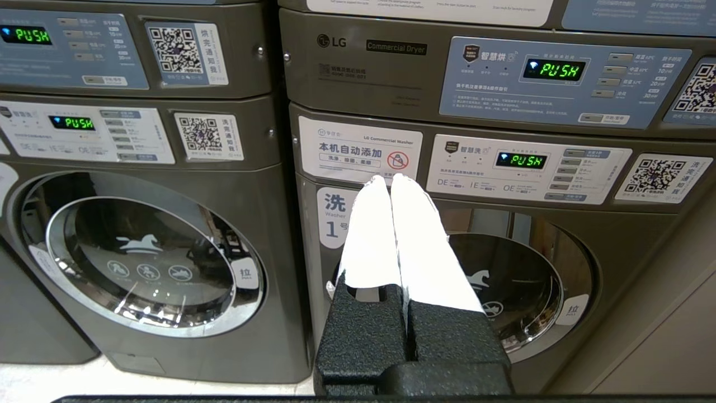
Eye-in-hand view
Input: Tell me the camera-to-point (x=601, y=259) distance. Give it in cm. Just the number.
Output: 70.3
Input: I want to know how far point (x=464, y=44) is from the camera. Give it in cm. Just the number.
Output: 45.3
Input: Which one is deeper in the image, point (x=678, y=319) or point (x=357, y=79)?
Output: point (x=678, y=319)
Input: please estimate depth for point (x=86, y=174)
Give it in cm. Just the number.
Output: 68.5
